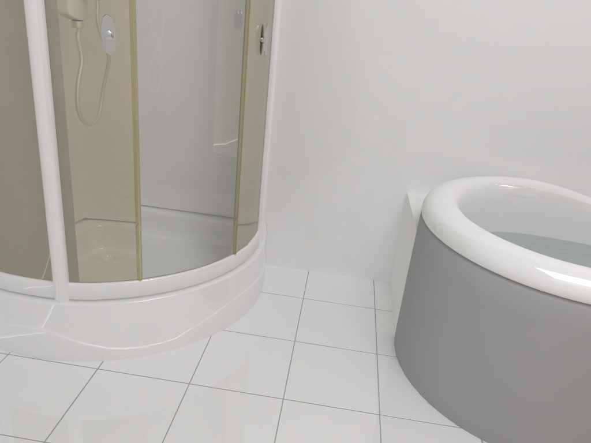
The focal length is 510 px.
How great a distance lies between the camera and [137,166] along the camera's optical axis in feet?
5.36

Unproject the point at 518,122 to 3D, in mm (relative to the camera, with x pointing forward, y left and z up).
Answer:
(2221, -968, 430)

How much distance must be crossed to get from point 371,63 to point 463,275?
1054 millimetres

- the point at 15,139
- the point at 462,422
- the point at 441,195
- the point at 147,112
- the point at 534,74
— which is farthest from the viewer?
the point at 147,112

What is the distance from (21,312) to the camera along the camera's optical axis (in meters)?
1.77

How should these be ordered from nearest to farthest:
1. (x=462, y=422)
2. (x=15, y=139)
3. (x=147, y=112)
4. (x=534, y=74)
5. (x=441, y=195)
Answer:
(x=15, y=139) → (x=462, y=422) → (x=441, y=195) → (x=534, y=74) → (x=147, y=112)

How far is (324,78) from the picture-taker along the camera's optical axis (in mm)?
2247

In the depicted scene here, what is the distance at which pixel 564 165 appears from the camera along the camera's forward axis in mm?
2269

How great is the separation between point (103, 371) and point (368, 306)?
3.82 ft

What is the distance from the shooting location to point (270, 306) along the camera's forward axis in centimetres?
229

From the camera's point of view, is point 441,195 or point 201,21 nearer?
point 441,195

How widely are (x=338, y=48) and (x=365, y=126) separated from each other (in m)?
0.36

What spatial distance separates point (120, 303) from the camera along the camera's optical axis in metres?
1.79

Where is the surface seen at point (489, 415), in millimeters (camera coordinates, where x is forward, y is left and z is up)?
(1639, -622, -620)

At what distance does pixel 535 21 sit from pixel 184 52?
1.47 meters

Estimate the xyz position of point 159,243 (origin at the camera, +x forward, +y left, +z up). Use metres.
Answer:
(2.51, 0.67, -0.11)

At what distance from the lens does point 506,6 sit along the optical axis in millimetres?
2055

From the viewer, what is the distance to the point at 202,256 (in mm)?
2424

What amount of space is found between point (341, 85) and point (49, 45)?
3.98 ft

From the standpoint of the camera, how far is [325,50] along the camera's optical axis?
7.22 feet

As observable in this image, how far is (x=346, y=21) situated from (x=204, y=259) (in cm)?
123

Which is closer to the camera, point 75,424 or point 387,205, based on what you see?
point 75,424

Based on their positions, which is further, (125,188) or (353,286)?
(353,286)
